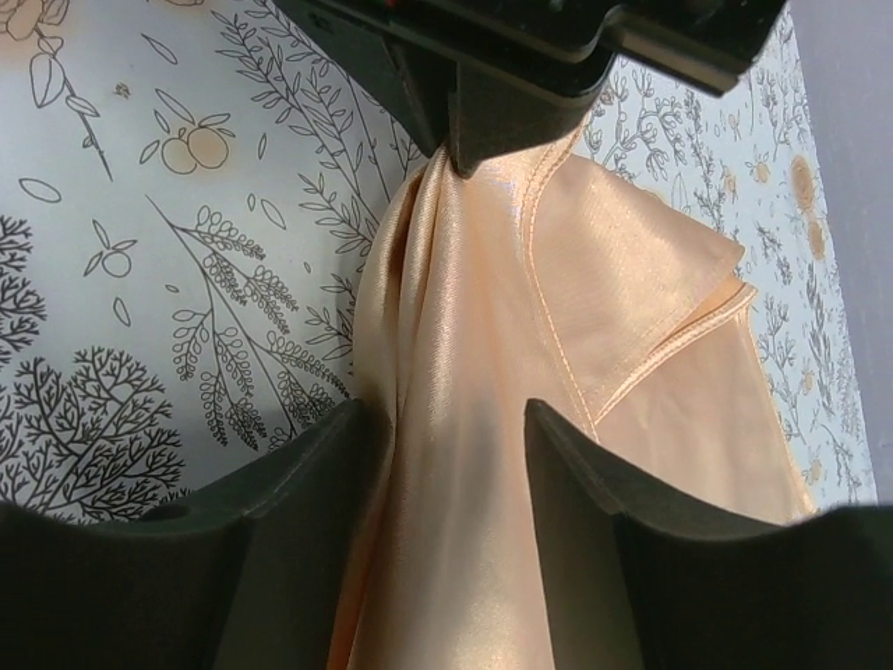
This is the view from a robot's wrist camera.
State the lateral offset of the gathered napkin located at (475, 349) with respect to the gripper tips.
9mm right
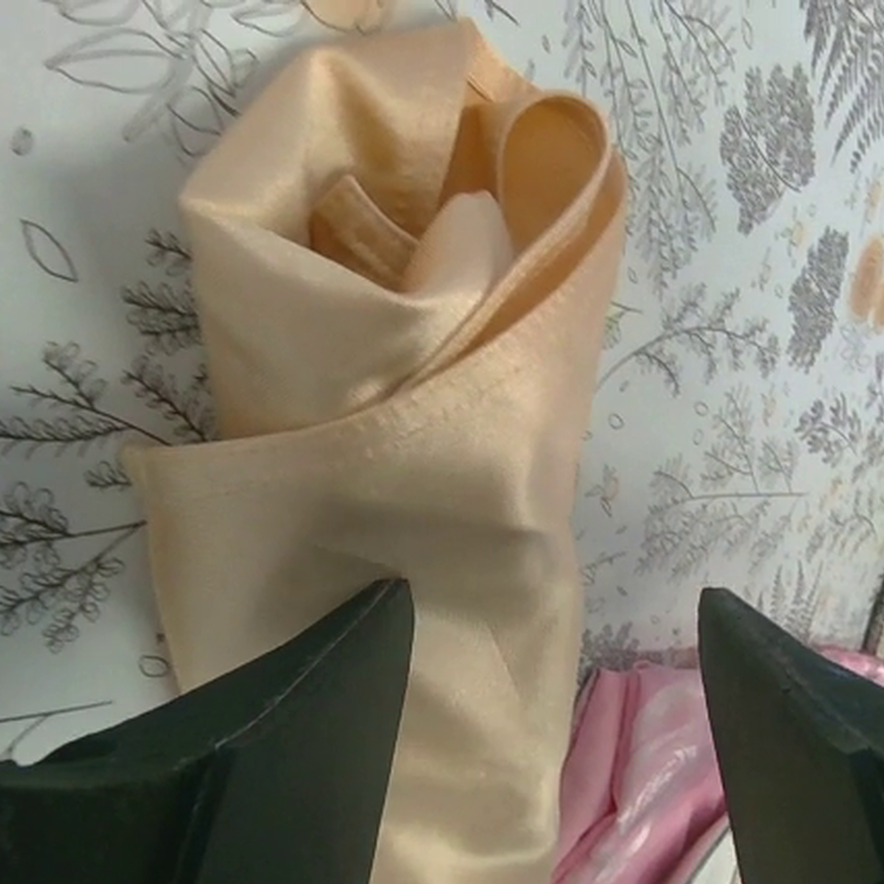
State the lateral offset of the napkin located at (390, 373) with respect to the gripper tips.
A. 25mm left
B. 25mm right
A
